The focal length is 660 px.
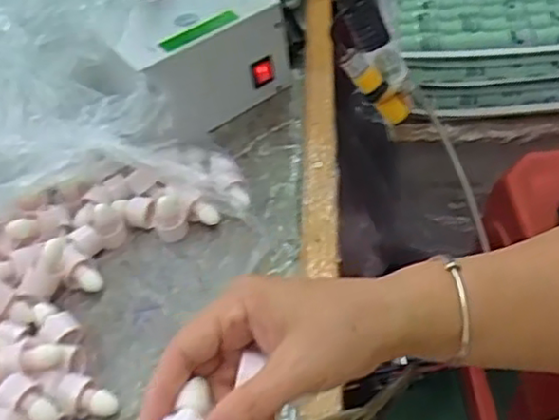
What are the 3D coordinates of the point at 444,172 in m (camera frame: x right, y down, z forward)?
(0.256, -0.058, 1.009)

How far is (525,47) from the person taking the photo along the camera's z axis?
32.78 inches

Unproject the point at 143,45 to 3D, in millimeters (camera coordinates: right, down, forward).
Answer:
(-124, -150, 598)

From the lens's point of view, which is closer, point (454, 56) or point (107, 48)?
point (107, 48)

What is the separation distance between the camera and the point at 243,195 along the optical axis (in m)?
0.563

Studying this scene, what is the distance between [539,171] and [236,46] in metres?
0.423

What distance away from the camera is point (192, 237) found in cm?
57.1

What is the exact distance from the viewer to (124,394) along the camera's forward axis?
0.492 m

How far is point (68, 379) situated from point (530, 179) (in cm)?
58.3

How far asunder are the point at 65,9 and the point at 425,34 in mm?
461

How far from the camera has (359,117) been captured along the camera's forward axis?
93.4cm

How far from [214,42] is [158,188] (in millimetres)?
145

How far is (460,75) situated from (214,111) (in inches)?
14.96

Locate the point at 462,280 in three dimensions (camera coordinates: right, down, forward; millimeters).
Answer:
(101, 39, 366)

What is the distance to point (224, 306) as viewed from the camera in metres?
0.334

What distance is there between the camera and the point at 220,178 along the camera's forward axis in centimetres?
57.2

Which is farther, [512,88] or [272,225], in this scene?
[512,88]

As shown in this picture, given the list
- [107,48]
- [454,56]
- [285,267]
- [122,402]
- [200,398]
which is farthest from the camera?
[454,56]

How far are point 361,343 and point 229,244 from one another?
248 mm

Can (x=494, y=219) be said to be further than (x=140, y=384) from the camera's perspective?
Yes

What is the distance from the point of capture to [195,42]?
0.594 m

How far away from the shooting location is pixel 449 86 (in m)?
0.879

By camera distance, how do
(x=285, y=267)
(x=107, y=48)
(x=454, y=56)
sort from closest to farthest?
1. (x=285, y=267)
2. (x=107, y=48)
3. (x=454, y=56)
